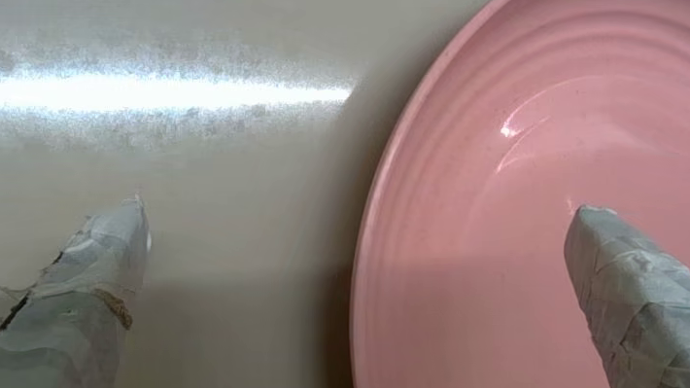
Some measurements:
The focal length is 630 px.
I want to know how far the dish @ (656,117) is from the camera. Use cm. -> 21.6cm.
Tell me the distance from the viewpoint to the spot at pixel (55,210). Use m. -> 0.144m.
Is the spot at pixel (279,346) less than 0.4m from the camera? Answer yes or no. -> Yes.
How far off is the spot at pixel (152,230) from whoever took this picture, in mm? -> 152mm.
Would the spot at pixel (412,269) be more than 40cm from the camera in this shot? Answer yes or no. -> No.
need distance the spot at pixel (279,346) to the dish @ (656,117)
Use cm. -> 14.6cm.
